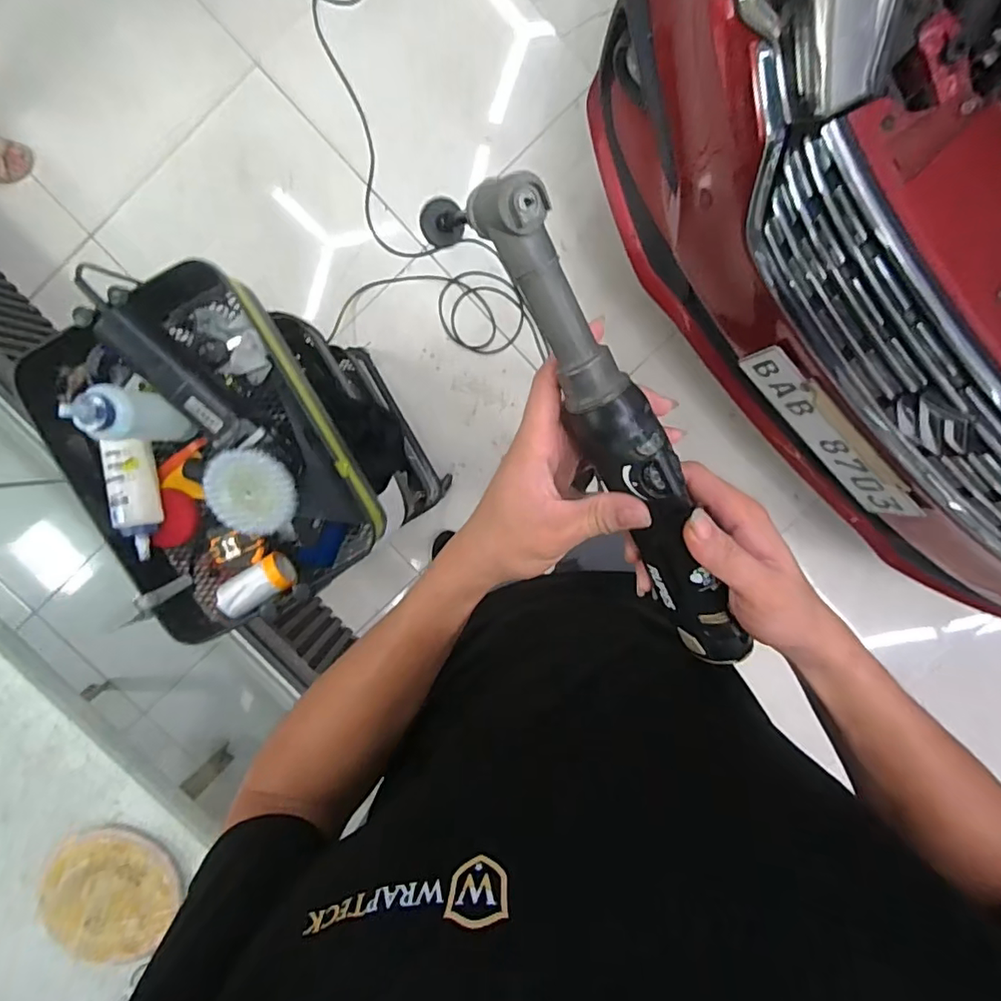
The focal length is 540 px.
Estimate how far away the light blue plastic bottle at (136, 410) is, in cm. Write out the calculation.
Edge pixels: (58, 415), (189, 420)
Physical span: about 16.0 cm
Span in the image = sqrt((189 - 58)^2 + (420 - 415)^2) = 131 px
Distance from the camera = focal length * physical span / span in the image = 540 * 16.0 / 131 = 66.0 cm
